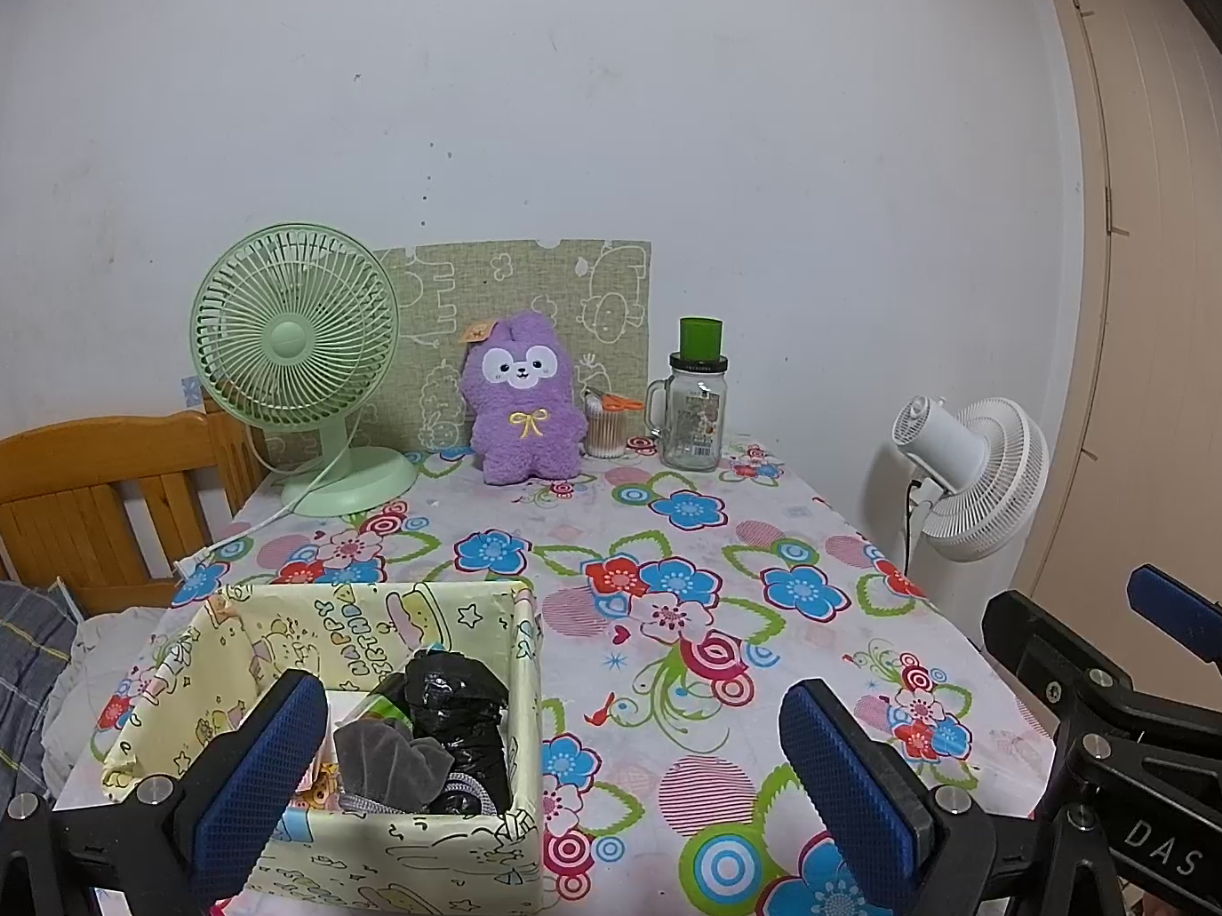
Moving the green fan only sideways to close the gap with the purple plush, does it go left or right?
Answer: Right
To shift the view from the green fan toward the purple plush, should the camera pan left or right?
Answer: Right
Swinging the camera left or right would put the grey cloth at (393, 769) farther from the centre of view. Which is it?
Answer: Right
